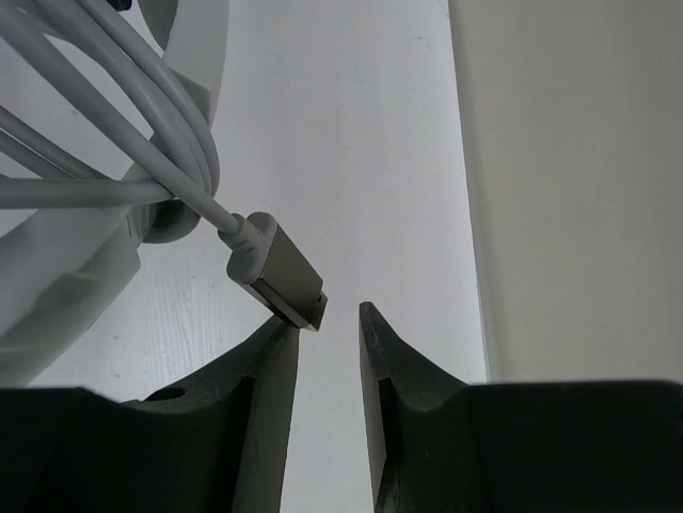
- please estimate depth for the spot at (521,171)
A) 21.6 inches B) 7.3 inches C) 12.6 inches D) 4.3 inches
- A
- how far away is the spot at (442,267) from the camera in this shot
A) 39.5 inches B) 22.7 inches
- B
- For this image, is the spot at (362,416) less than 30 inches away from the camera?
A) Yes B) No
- A
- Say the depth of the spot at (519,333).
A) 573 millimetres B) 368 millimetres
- A
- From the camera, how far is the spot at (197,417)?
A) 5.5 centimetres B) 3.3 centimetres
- A
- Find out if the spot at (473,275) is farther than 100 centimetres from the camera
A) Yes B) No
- B
